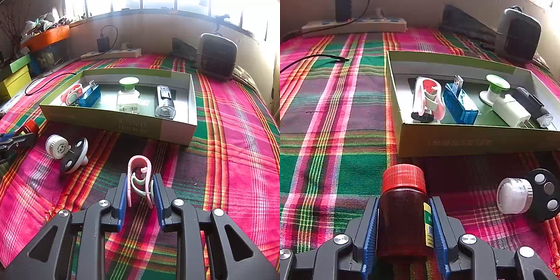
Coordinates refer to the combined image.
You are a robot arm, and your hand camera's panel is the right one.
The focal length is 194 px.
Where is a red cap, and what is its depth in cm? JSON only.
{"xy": [404, 178], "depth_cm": 11.3}
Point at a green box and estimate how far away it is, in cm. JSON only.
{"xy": [485, 140], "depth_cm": 15.3}
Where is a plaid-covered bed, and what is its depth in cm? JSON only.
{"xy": [283, 178], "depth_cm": 13.4}
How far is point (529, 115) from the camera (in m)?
0.194
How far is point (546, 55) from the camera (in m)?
0.531
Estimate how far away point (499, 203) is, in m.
0.136
